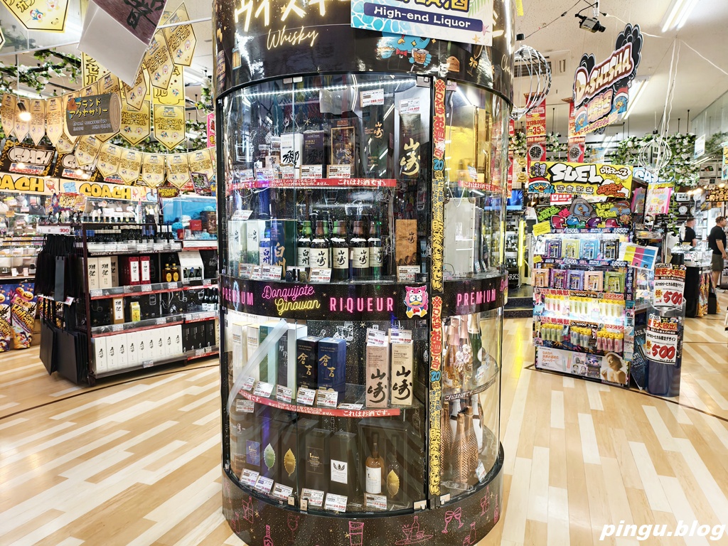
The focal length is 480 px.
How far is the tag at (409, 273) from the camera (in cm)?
219.3
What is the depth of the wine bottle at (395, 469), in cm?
232.8
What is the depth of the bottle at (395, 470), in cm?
232.8
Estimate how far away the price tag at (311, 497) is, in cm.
227.5
